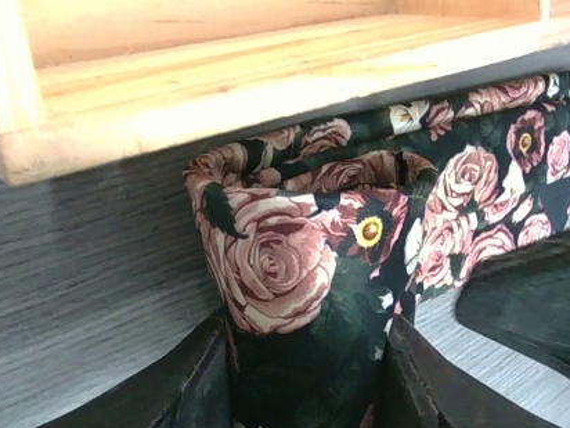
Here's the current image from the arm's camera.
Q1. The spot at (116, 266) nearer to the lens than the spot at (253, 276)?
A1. no

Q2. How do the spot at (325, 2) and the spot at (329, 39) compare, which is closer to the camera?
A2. spot at (329, 39)

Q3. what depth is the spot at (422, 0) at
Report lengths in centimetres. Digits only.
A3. 15.4

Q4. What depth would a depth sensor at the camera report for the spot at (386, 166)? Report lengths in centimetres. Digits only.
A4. 14.5

